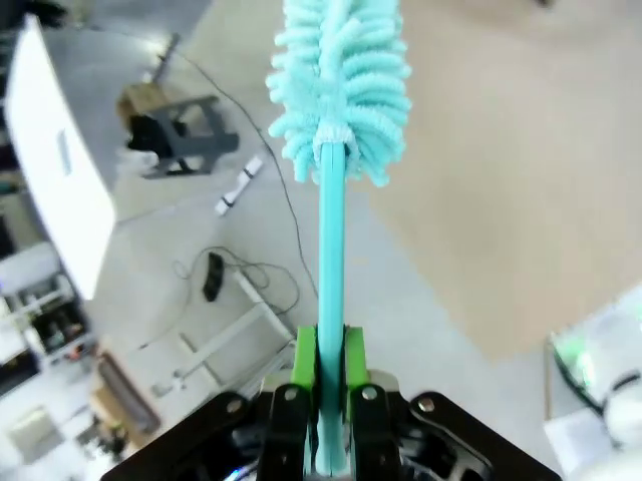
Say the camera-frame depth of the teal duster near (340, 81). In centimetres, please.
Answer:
13.4 cm
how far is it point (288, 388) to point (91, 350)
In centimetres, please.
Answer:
550.9 cm
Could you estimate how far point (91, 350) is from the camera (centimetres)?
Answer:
427.6 cm
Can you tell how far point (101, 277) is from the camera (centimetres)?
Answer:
301.4 cm
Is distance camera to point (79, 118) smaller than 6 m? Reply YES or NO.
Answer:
YES
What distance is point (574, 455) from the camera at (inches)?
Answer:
32.9 in
